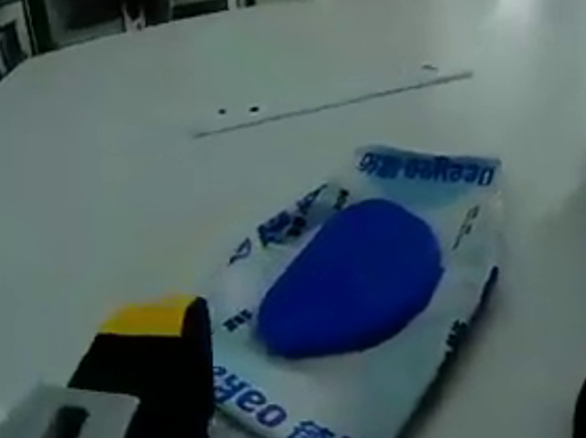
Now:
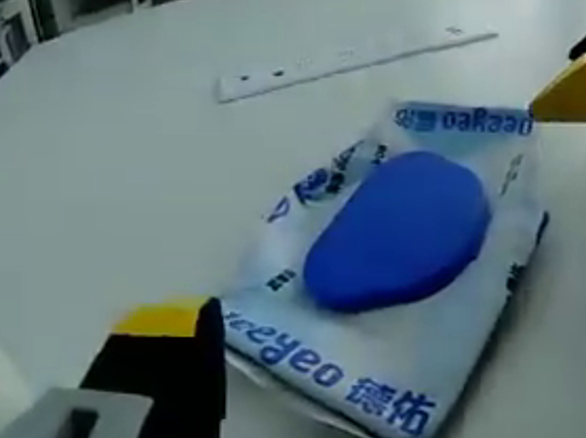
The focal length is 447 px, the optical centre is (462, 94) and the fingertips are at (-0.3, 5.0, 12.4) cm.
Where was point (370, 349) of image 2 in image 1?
[313, 394]
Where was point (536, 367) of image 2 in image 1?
[472, 419]
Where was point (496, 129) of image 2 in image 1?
[456, 178]
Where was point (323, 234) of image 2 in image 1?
[281, 278]
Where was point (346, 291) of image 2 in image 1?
[298, 335]
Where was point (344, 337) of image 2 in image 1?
[289, 382]
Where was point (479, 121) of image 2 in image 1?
[441, 169]
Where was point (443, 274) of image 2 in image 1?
[391, 325]
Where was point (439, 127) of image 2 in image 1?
[401, 174]
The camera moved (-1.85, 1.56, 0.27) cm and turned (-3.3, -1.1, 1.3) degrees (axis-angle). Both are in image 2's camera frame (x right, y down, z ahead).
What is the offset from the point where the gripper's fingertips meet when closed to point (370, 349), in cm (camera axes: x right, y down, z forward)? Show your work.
In image 1: (313, 394)
Lens distortion: too large to triangulate
Depth ~ 14.2 cm
Right of the camera ~ -3.4 cm
Down from the camera ~ 9.3 cm
Offset = (right, down, depth) - fingertips = (-3.4, 9.3, 14.2) - (-0.3, 5.0, 12.4) = (-3.1, 4.3, 1.8) cm
Is that point where the fingertips would close? no
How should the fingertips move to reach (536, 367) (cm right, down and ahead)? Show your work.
In image 1: (472, 419)
Lens distortion: too large to triangulate
Depth ~ 14.7 cm
Right of the camera ~ 2.8 cm
Down from the camera ~ 10.5 cm
Offset = (right, down, depth) - fingertips = (2.8, 10.5, 14.7) - (-0.3, 5.0, 12.4) = (3.1, 5.5, 2.3) cm
Is that point where the fingertips would close? no
